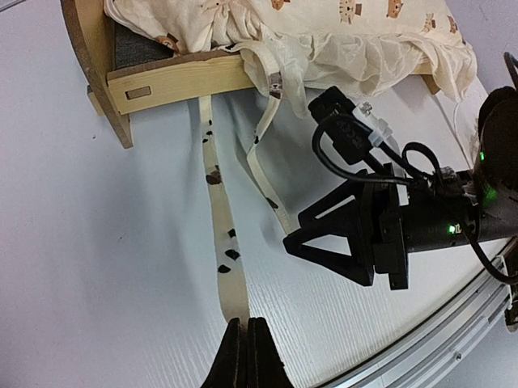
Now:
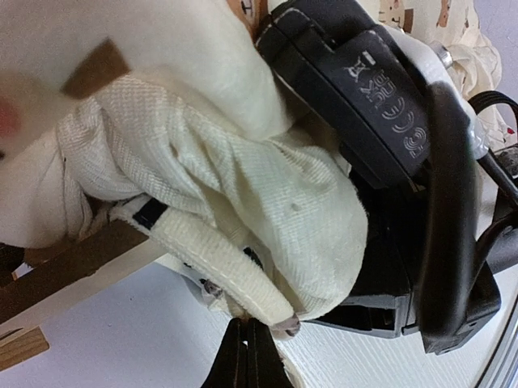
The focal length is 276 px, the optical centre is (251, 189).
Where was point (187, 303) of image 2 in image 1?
[224, 139]
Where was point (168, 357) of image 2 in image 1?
[203, 165]
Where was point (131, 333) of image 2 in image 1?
[186, 146]
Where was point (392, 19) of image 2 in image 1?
[346, 8]
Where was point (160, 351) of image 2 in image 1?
[199, 160]
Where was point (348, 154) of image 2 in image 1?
on the gripper
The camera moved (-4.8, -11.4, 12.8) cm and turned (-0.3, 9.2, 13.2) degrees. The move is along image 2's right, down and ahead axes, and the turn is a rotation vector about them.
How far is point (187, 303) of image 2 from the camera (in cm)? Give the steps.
In image 1: (224, 139)
Lens distortion: too large to triangulate
Estimated depth ~ 15.8 cm
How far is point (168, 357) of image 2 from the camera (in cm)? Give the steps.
In image 1: (203, 165)
Lens distortion: too large to triangulate
Estimated depth ~ 14.3 cm
